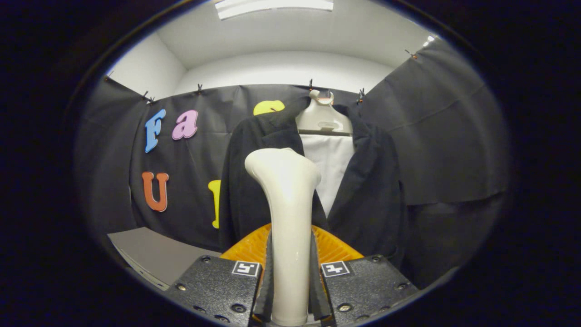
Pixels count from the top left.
Question: Tell me how far into the scene the white garment steamer @ (287, 213) sits, measured from the camera. Roughly is fine.
Answer: about 111 mm

Question: camera to the point at (198, 107) distance pls
Roughly is fine.
Answer: about 711 mm

Question: What's the distance from my viewpoint to the dark cloth jacket @ (372, 190)? Roughly is fine.
Answer: about 254 mm

Question: Measure how far the white garment steamer @ (287, 213) and the point at (169, 176) are from each other. Roughly is fine.
Answer: about 907 mm

